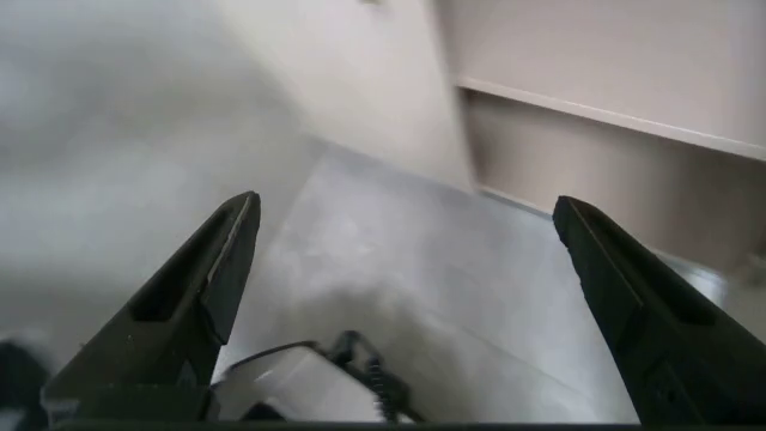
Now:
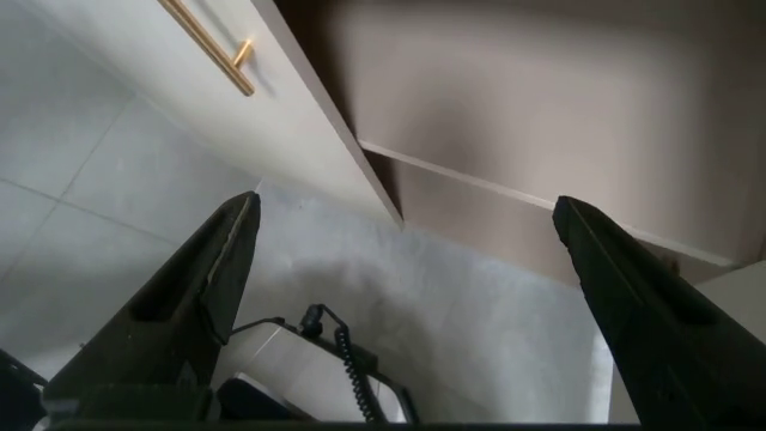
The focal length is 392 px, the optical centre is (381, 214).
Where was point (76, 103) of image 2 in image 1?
[176, 52]
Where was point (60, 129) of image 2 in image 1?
[161, 76]
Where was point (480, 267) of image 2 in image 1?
[551, 241]
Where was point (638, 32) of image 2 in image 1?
out of view
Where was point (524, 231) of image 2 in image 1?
[606, 199]
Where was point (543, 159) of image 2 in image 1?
[652, 94]
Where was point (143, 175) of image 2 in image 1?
[225, 130]
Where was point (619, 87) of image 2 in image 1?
[744, 19]
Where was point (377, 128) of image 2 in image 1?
[469, 68]
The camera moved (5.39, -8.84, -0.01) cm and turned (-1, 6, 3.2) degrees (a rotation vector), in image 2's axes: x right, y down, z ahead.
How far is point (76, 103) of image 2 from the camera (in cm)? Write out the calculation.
Match in image 1: (176, 52)
Lens distortion: small
With the camera's turn undone = (176, 52) rotated by (1, -6, -3.2) degrees = (109, 47)
Disparity in y = 47 - 103 = -56 px
Pixels from centre = 47 - 214 = -167 px
Depth = (focal length * move down - pixels from centre * move ahead) / disparity = (392 * (-8.84) - (-167) * (-0.01)) / (-56) = (-3465.28 - 1.67) / (-56) = -3466.95 / (-56) = 61.9 cm
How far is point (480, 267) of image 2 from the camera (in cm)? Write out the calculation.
Match in image 1: (551, 241)
Lens distortion: small
With the camera's turn undone = (551, 241) rotated by (1, -6, -3.2) degrees = (505, 225)
Disparity in y = 225 - 267 = -42 px
Pixels from centre = 225 - 214 = 11 px
Depth = (focal length * move down - pixels from centre * move ahead) / disparity = (392 * (-8.84) - 11 * (-0.01)) / (-42) = (-3465.28 - (-0.11)) / (-42) = -3465.17 / (-42) = 82.5 cm
